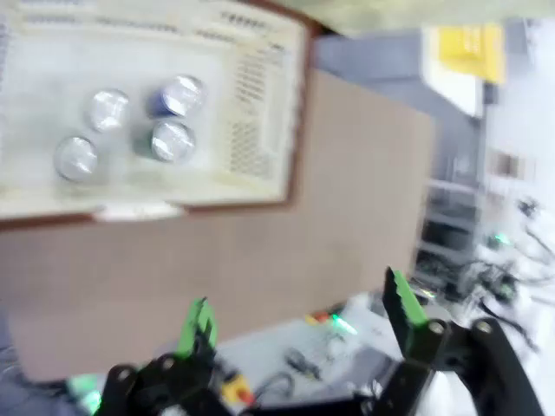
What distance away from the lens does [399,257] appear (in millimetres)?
1043

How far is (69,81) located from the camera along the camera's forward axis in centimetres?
34.7

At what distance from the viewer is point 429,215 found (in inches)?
114.93

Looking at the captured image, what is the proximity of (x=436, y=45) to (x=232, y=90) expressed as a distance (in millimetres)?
913

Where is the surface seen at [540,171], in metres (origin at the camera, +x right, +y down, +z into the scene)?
(3.529, -0.694, 3.229)

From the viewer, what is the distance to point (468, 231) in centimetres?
292.0

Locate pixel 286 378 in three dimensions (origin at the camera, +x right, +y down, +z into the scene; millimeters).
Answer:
(12, 563, 1032)

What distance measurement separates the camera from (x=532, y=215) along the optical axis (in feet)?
6.999

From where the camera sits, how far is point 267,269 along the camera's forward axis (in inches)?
26.51

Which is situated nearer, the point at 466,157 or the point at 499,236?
the point at 499,236

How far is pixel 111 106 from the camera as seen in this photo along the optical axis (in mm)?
297

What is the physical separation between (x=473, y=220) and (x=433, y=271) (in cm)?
66.7

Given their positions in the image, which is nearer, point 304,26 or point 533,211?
point 304,26

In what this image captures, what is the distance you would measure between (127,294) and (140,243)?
0.305ft

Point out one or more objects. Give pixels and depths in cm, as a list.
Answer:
- basket (290,113): 37.6 cm

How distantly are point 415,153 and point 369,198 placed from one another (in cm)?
27.4

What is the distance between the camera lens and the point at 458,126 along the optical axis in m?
3.476

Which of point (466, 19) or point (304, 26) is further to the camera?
point (466, 19)
